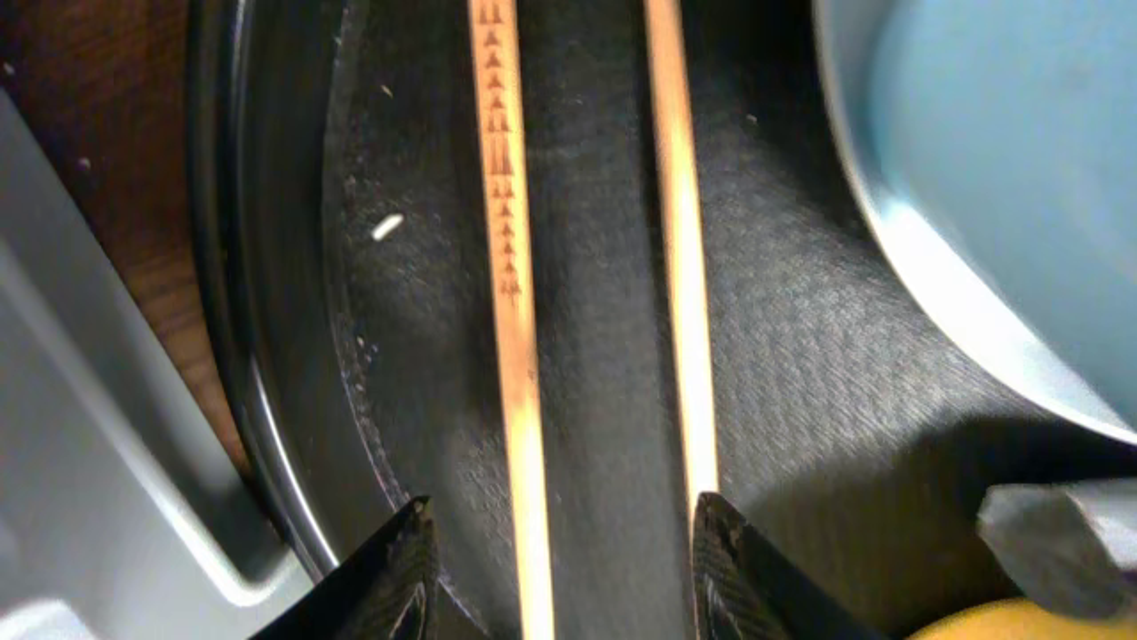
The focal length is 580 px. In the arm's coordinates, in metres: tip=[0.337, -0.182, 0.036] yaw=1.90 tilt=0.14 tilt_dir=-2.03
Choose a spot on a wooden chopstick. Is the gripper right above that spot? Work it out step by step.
Wooden chopstick: pixel (519, 452)
Going straight down, the gripper lands at: (584, 402)
Error right in the picture ≈ -0.013 m
Error up in the picture ≈ -0.008 m
Picture right, in the arm's axes = (cos(yaw), sin(yaw)) = (cos(1.90), sin(1.90)) = (-0.323, 0.946)
Picture up, in the arm's axes = (-sin(yaw), cos(yaw)) = (-0.946, -0.323)
Move = error right × picture right + error up × picture up = -0.013 × (-0.323, 0.946) + (-0.008) × (-0.946, -0.323) = (0.012, -0.010) m
Target = tip + move = (0.337, -0.182) + (0.012, -0.010) = (0.349, -0.192) m
Length of the move = √(0.012² + (-0.010)²) = 0.016 m
Lined up (within 0.02 m)? 0.016 < 0.02, so yes
